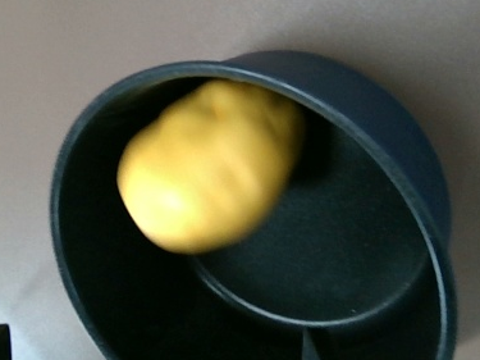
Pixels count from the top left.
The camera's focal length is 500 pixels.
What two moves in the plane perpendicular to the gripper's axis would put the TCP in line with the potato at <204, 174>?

right by 15 mm / up by 49 mm

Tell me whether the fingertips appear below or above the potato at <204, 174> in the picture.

below

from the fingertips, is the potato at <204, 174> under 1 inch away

no

